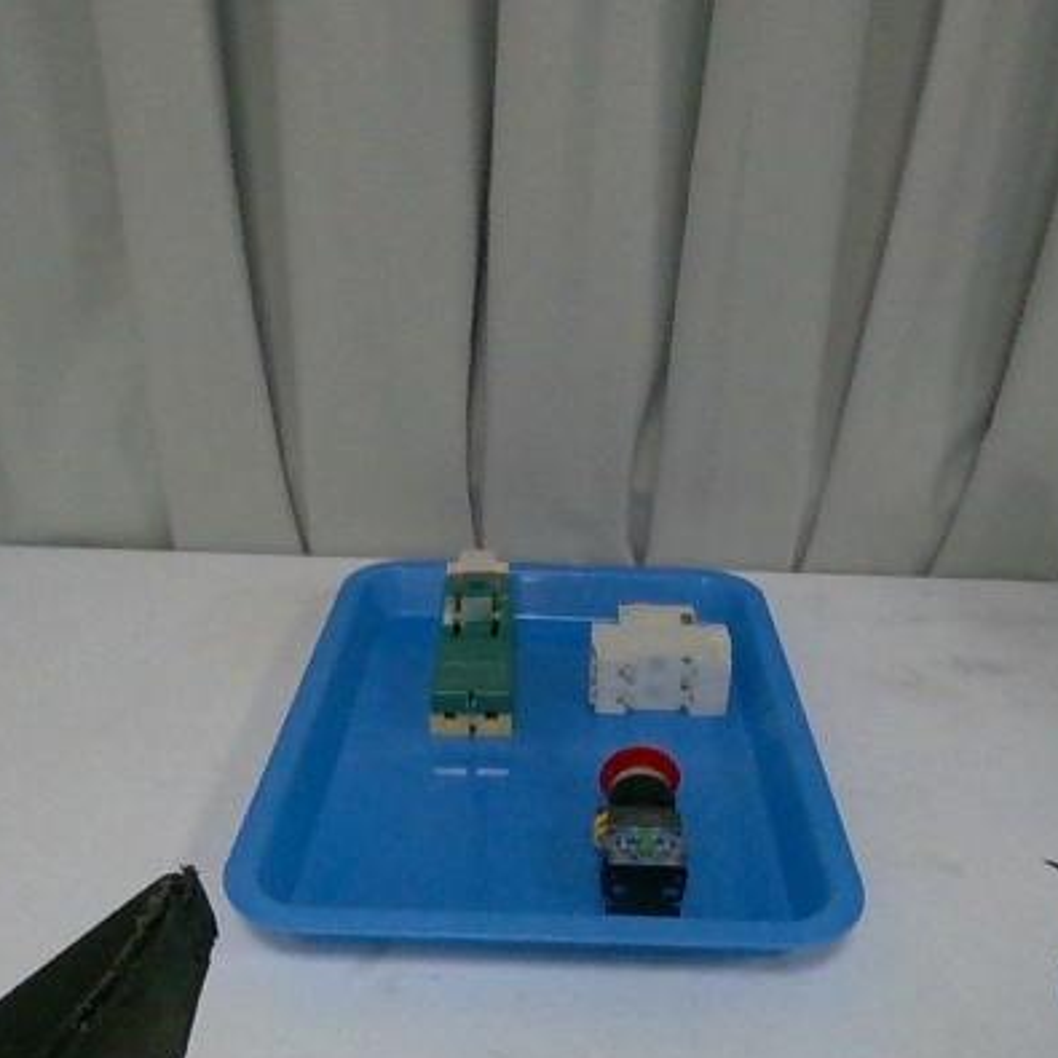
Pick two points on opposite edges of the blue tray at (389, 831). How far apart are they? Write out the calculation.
True span ~ 25.8 cm
Edges: (275, 748), (821, 764)
Apparent span = sqrt((821 - 275)**2 + (764 - 748)**2) = 546 px
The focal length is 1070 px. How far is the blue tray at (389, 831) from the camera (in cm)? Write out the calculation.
Depth = focal length * true span / apparent span = 1070 * 25.8 / 546 = 50.6 cm
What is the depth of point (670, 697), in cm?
59.0
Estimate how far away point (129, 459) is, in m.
0.721
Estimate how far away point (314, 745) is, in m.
0.525
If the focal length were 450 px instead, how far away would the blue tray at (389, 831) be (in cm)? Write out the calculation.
Depth = focal length * true span / apparent span = 450 * 25.8 / 546 = 21.3 cm
